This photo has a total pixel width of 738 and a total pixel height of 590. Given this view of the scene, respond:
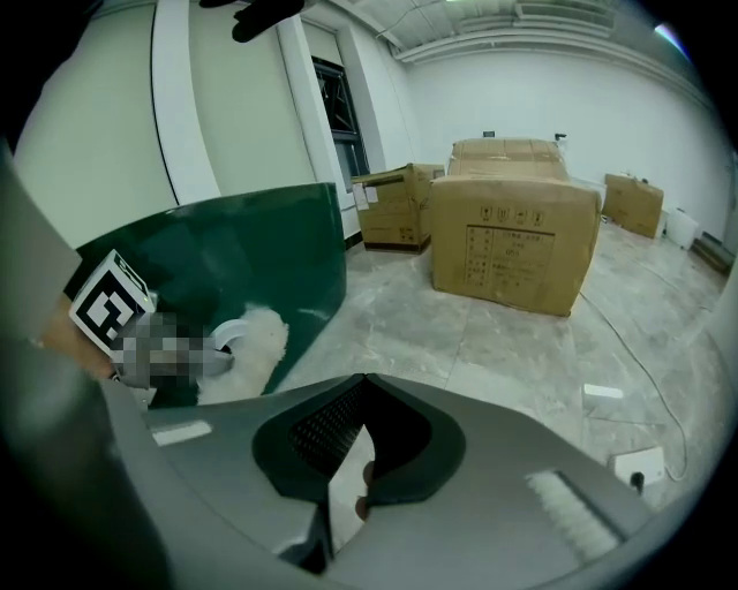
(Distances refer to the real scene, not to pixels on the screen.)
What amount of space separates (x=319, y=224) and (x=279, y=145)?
96.4 centimetres

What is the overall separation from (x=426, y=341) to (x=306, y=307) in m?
0.403

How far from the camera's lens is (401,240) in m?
1.065

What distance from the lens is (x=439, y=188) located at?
18.96 inches

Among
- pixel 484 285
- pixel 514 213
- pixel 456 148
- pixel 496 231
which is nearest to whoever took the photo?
pixel 514 213

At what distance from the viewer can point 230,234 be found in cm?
28.4

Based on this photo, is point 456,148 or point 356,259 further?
point 356,259

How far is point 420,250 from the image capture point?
3.403 feet

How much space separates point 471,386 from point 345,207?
1352mm

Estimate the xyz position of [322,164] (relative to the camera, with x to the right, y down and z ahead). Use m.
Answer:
(-0.320, -0.926, 1.095)

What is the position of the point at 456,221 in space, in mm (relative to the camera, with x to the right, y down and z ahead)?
(294, -223, 508)

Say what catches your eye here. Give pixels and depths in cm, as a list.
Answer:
- bathtub [255,255]: 34.9 cm

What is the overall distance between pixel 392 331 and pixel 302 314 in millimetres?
310

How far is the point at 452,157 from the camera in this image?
657 millimetres

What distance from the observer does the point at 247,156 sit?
30.56 inches

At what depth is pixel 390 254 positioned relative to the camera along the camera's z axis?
1154mm

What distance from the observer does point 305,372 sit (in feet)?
1.712

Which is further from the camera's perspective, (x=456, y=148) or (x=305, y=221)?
(x=456, y=148)
